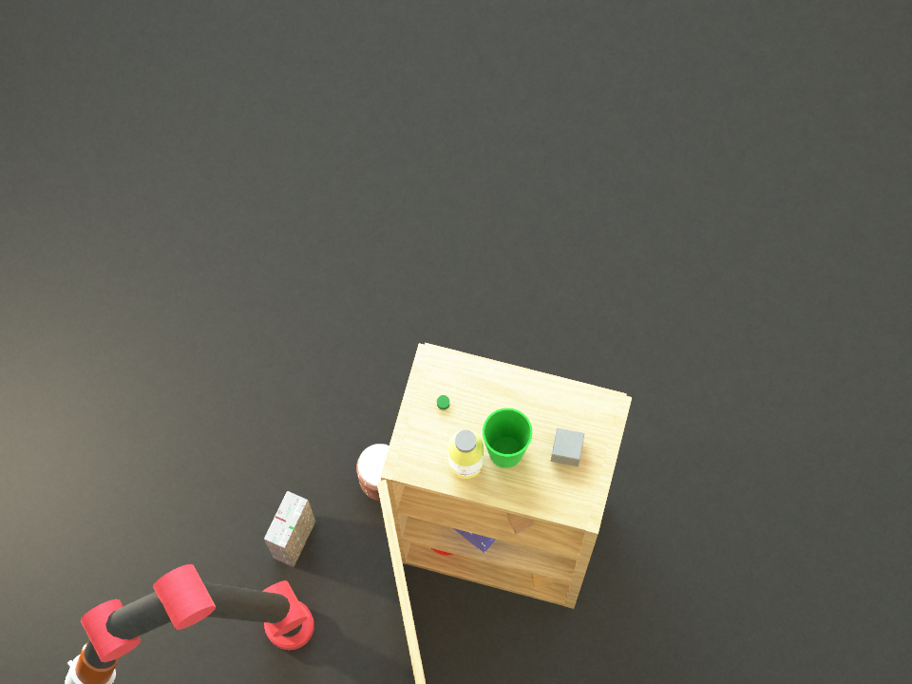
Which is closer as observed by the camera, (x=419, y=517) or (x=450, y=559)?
(x=419, y=517)

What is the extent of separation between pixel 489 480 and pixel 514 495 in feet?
0.138

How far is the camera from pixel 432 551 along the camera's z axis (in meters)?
3.194

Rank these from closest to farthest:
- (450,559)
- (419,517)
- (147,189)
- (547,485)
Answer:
(547,485) < (419,517) < (450,559) < (147,189)

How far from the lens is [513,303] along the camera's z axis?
3356 millimetres

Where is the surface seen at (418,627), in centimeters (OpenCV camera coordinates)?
(-6.6, 50.1, 316.9)

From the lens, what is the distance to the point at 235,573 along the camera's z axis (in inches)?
126.05

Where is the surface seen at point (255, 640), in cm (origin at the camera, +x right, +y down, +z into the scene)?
(-35.2, 52.3, 316.4)

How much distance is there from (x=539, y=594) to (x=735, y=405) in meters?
0.505

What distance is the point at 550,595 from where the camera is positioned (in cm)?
316.8

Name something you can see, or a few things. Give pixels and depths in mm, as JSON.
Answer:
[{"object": "bottle", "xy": [465, 454], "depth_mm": 2515}, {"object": "block", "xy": [567, 446], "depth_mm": 2583}]

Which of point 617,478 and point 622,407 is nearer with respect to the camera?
point 622,407

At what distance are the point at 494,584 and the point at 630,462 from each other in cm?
33.5

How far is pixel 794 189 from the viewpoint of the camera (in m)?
3.424

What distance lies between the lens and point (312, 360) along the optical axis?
3.324 m

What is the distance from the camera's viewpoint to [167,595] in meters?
2.563

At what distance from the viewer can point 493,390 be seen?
2.652 metres

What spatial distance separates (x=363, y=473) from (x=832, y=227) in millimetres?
1009
